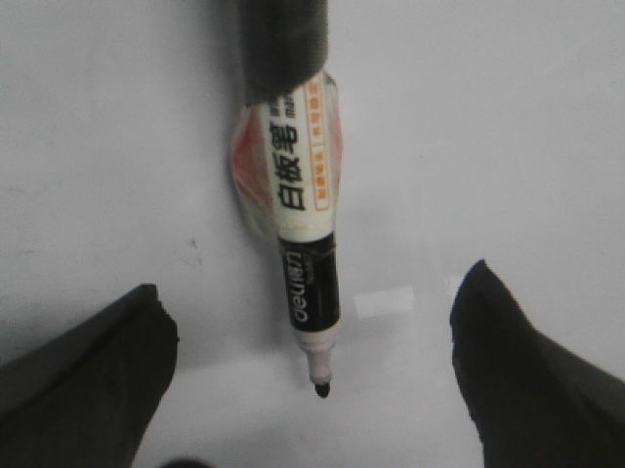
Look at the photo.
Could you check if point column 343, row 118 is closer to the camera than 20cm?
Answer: yes
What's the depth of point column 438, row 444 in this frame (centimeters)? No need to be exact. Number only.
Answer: 19
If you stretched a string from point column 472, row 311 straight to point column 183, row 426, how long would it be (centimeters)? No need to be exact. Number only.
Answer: 11
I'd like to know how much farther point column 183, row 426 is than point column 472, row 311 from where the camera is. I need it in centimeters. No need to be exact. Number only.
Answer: 6
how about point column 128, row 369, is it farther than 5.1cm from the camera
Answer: yes
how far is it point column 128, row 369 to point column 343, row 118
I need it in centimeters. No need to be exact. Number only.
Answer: 8
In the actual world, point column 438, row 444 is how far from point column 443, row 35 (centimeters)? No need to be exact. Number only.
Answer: 16
